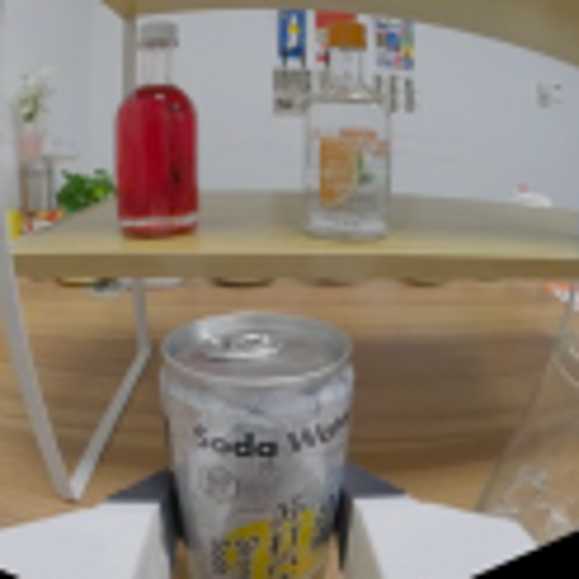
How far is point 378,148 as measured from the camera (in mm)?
161

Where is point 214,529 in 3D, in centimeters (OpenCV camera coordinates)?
(-1.8, 6.3, 9.2)

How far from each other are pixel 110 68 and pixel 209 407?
2120 millimetres

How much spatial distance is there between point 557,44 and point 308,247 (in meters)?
0.320

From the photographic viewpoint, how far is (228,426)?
3.34 inches

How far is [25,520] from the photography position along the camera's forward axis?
0.584 feet

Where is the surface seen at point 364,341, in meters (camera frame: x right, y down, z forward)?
(0.081, 0.056, 0.435)

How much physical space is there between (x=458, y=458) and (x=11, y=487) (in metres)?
0.305

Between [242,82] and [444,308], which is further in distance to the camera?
[242,82]

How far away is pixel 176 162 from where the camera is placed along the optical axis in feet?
0.542

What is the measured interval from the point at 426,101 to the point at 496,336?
1.757 m

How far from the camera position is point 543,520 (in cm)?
10.9

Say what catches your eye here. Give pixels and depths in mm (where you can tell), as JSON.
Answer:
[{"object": "soda can", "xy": [256, 463], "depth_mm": 86}, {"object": "glass", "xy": [576, 468]}]

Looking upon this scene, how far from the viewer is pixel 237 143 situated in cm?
186.1

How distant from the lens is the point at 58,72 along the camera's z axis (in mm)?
1374

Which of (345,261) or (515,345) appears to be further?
(515,345)

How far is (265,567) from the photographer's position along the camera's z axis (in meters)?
0.093

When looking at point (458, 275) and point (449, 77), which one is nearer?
point (458, 275)
